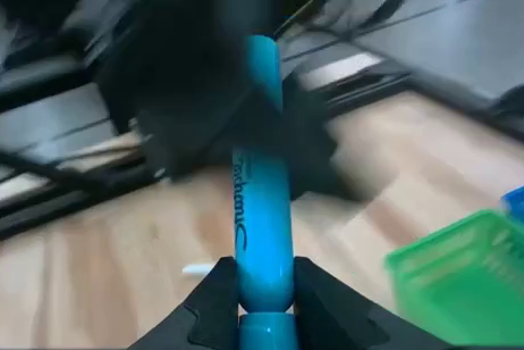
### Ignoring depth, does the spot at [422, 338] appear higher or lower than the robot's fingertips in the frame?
lower

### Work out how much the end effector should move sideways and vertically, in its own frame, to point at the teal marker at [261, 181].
left by 0.001 meters, then up by 0.025 meters

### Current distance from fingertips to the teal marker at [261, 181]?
0.026 meters

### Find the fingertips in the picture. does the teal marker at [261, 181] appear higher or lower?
higher

